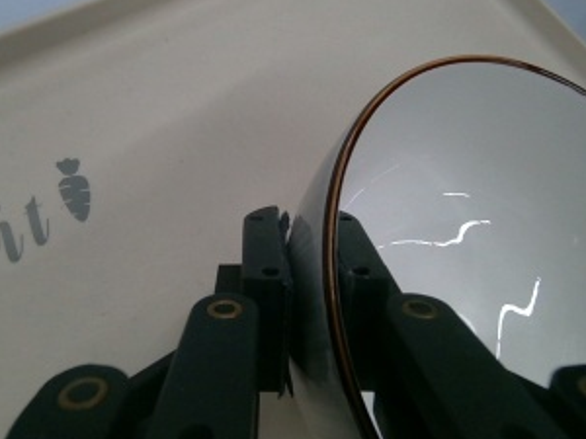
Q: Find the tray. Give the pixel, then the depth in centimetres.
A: (x=163, y=102), 14.0 centimetres
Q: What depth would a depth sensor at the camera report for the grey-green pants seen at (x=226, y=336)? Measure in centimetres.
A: I can't find the grey-green pants in this picture.
